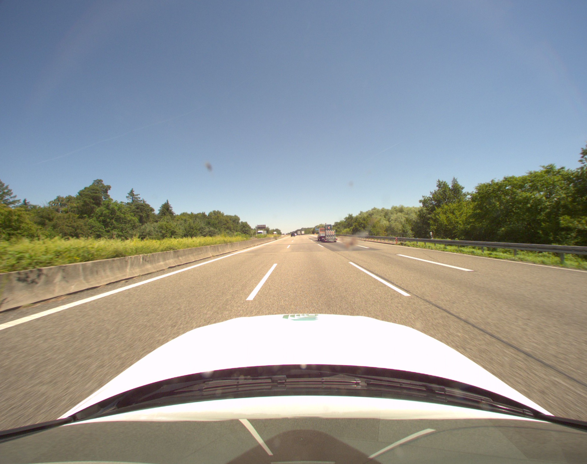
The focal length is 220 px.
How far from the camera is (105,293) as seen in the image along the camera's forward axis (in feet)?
19.6

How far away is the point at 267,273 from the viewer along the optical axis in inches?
333

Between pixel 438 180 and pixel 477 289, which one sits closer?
pixel 477 289

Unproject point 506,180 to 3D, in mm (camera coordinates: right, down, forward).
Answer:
(15038, -3542, 15836)

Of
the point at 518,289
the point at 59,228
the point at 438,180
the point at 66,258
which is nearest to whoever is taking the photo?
the point at 518,289

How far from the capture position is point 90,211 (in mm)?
65138

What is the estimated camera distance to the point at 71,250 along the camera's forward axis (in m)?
6.33

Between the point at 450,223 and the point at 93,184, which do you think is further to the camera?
the point at 93,184

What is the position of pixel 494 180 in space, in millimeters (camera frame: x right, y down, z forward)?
(15172, -3827, 16970)

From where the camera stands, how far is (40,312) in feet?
15.0

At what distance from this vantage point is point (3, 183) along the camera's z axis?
68.0 m

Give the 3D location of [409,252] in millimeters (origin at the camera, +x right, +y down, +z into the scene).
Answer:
(7738, 1485, 15165)

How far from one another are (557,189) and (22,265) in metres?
23.5

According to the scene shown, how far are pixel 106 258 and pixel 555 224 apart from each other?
22448mm

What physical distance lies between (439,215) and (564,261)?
16.3 m

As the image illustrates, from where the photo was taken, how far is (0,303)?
14.5ft

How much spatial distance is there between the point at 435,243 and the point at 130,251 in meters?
22.7

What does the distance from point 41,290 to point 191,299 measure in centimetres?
357

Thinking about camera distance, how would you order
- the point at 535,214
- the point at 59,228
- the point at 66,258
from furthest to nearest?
1. the point at 59,228
2. the point at 535,214
3. the point at 66,258

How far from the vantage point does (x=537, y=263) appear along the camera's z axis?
9557 millimetres

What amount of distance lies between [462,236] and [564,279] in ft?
56.8

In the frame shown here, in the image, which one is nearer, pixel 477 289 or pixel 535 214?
pixel 477 289

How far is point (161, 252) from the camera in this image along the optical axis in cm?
1018
